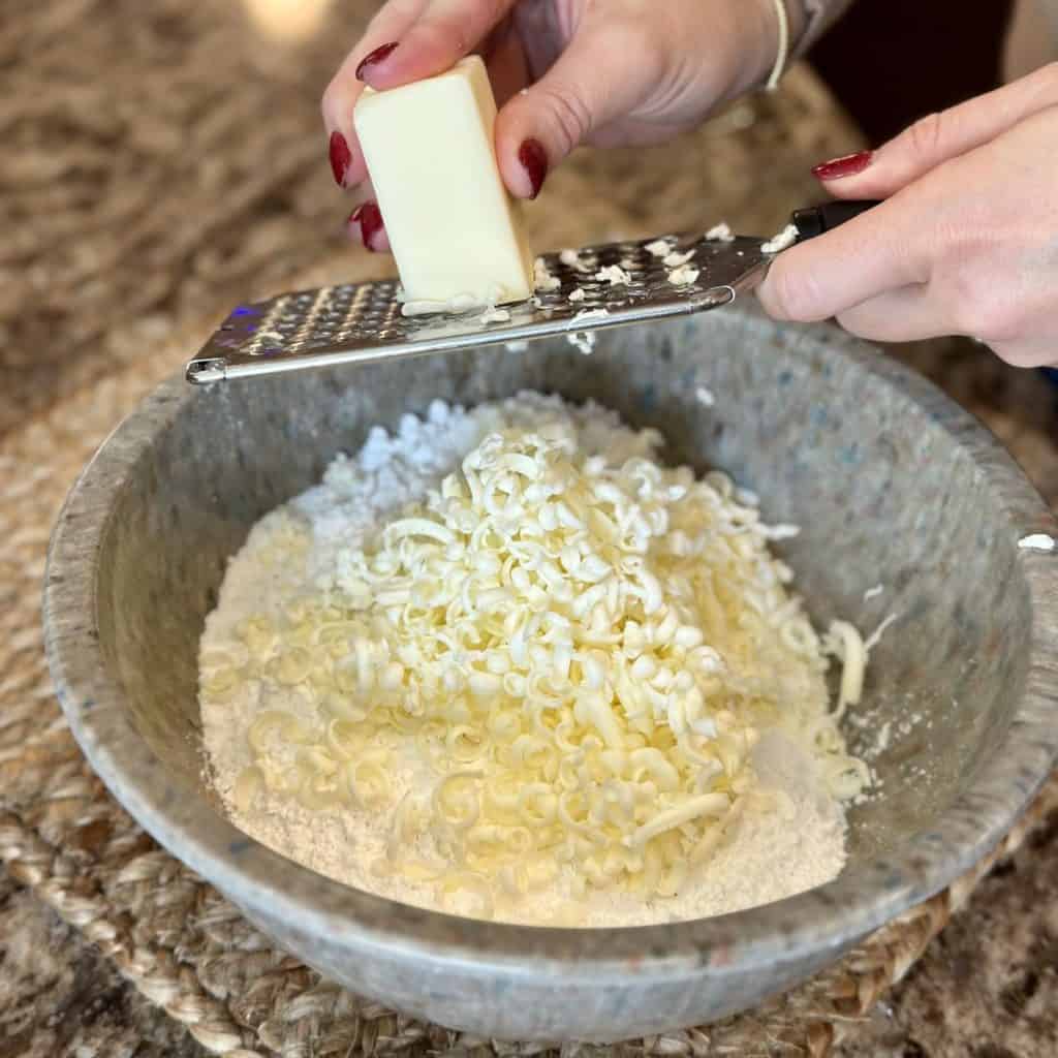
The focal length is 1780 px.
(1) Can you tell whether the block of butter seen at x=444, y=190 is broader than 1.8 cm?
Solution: Yes.
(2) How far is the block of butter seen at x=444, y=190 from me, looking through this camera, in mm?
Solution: 485
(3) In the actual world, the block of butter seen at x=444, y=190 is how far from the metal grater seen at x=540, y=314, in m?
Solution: 0.045
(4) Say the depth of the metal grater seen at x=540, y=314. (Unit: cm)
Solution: 47.4
